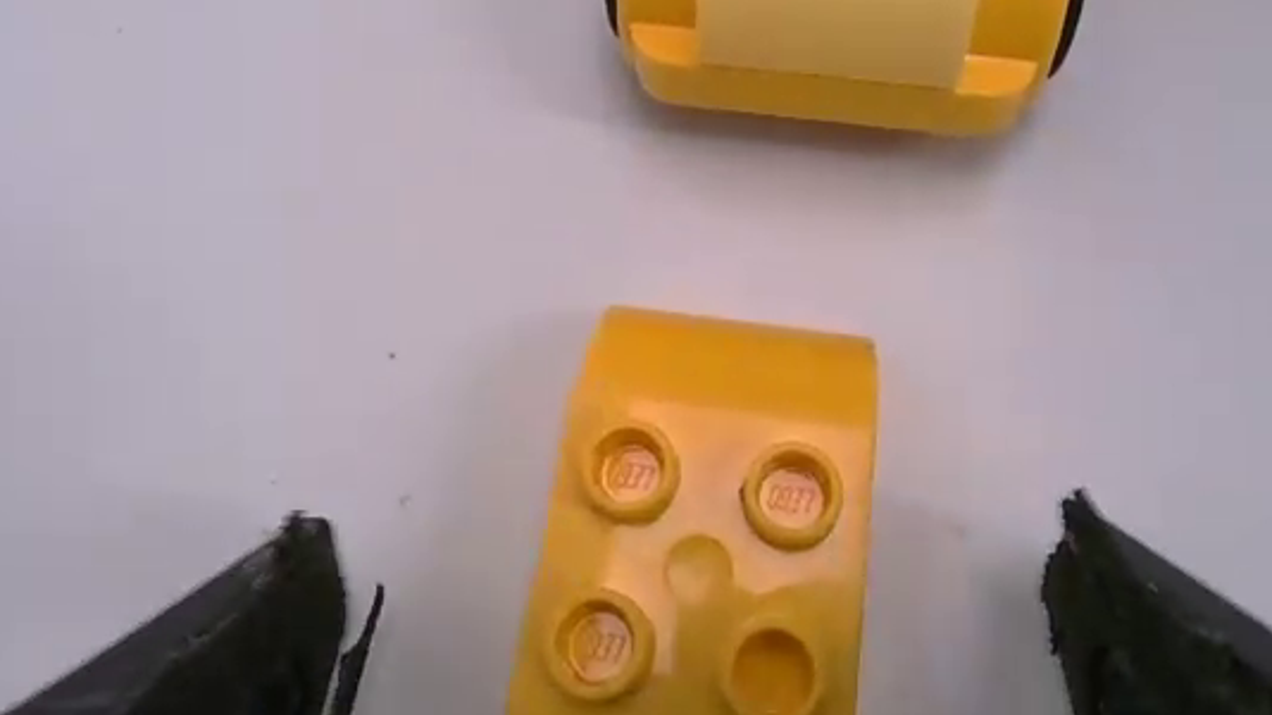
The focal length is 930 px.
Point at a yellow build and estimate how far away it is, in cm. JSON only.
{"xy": [687, 663], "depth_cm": 8.2}
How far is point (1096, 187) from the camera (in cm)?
12.9
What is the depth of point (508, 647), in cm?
10.7
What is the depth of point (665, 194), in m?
0.132
